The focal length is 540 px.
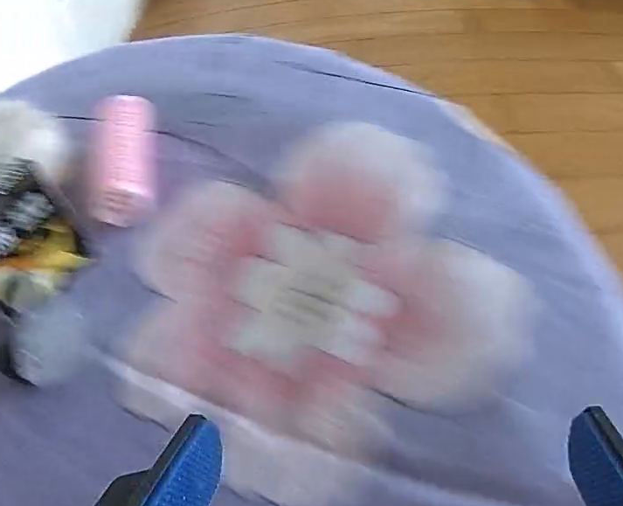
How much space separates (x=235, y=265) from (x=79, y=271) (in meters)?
0.079

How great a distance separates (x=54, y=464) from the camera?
0.608 feet

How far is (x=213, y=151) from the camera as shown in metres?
0.256

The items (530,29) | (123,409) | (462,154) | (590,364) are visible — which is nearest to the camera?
(590,364)

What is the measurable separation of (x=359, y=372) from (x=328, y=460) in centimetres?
3.2

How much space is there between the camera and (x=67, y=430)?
0.633 feet

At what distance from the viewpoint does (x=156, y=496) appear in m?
0.086

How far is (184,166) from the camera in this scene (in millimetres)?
256

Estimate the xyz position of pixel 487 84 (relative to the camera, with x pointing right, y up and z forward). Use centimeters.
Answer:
(35.5, 35.6, 104.3)

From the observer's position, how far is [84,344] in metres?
0.213

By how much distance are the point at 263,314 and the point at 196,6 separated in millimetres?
1509

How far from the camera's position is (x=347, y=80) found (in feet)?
0.860

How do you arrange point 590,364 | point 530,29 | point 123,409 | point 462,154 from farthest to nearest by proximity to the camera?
1. point 530,29
2. point 462,154
3. point 123,409
4. point 590,364

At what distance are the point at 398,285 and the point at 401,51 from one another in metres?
1.077

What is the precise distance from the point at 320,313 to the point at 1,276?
0.152 metres

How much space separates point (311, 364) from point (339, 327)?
0.056 ft

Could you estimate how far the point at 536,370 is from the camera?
0.541 ft

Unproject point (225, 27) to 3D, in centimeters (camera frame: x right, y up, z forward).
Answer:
(-24.4, 60.0, 135.0)

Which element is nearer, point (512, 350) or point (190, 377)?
point (512, 350)

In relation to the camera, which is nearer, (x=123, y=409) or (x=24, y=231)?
(x=123, y=409)

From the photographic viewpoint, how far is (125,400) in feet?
0.642

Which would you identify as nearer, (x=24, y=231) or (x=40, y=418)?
(x=40, y=418)

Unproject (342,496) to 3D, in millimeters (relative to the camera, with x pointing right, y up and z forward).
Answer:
(8, -77, 159)
